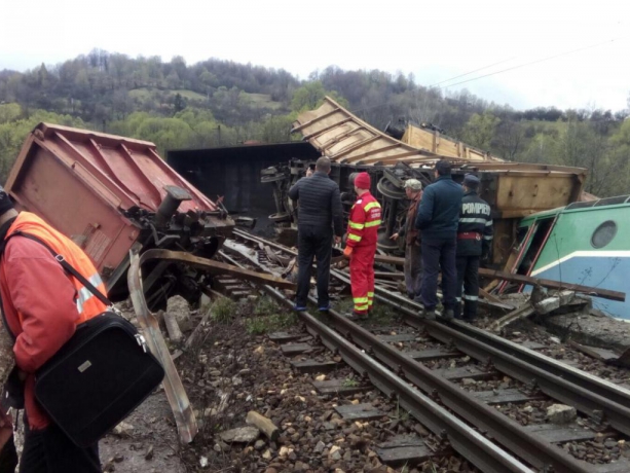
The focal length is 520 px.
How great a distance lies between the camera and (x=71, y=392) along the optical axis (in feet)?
6.78

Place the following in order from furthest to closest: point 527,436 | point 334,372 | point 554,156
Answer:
point 554,156, point 334,372, point 527,436

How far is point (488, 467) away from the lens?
317 centimetres

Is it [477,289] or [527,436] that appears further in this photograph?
[477,289]

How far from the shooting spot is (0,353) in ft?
6.69

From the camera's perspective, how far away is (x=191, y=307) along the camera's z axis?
7314 mm

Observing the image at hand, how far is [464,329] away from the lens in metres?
5.82

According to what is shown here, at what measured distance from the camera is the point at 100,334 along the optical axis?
2.09 metres

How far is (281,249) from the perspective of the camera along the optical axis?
11860 mm

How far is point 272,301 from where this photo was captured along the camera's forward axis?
22.6 ft

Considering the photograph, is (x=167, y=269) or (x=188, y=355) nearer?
(x=188, y=355)

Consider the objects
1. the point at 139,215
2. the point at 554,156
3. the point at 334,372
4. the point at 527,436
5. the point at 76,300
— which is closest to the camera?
the point at 76,300

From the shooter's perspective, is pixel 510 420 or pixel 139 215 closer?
pixel 510 420

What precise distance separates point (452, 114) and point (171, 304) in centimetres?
5919

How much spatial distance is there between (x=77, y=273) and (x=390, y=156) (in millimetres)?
10414

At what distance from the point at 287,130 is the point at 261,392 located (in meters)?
42.3

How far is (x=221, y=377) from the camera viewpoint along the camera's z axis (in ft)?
15.8

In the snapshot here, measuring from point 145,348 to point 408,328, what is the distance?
14.4 ft

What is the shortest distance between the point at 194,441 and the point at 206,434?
93mm

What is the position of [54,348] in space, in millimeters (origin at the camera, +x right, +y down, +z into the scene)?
(-989, 424, 1987)

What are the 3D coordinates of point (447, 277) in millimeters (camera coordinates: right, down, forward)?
(1615, 494, 6362)

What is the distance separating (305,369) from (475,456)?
1902 mm

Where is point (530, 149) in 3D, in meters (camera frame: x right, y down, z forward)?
(18.56, -7.47, 44.89)
